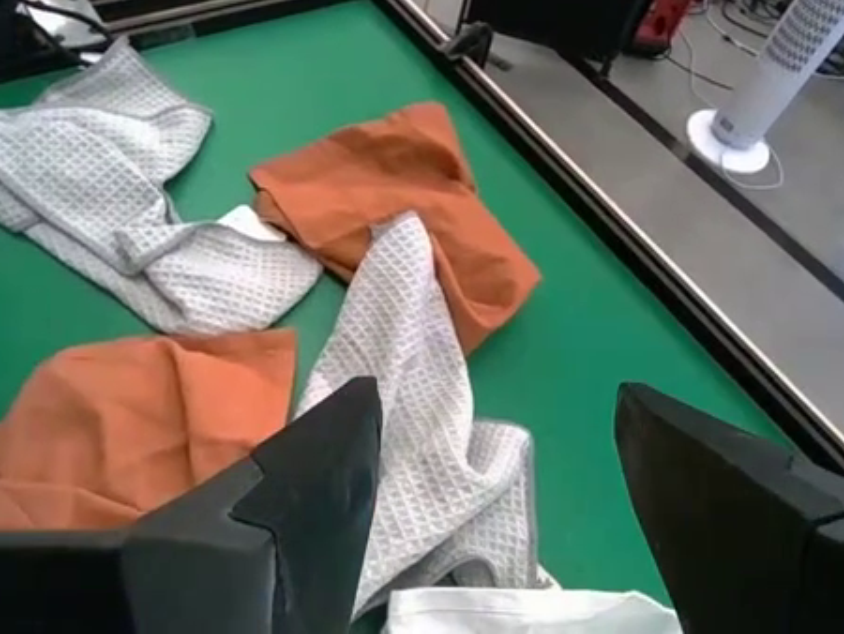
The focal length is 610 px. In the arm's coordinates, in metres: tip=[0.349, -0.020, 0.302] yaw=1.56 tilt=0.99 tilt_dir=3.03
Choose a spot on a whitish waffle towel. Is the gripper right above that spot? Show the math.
Whitish waffle towel: pixel (407, 372)
Where the gripper would land: (396, 609)
Gap right in the image ≈ 0.002 m
Gap up in the image ≈ 0.149 m
Image right, in the arm's axes = (cos(yaw), sin(yaw)) = (cos(1.56), sin(1.56)) = (0.011, 1.000)
Image up, in the arm's axes = (-sin(yaw), cos(yaw)) = (-1.000, 0.011)
Move = gap right × image right + gap up × image up = 0.002 × (0.011, 1.000) + 0.149 × (-1.000, 0.011) = (-0.149, 0.004) m
Goal = tip + move = (0.349, -0.020) + (-0.149, 0.004) = (0.200, -0.016) m
Length of the move = √((-0.149)² + 0.004²) = 0.149 m
Lined up (within 0.02 m)? 0.149 ≥ 0.02, so no
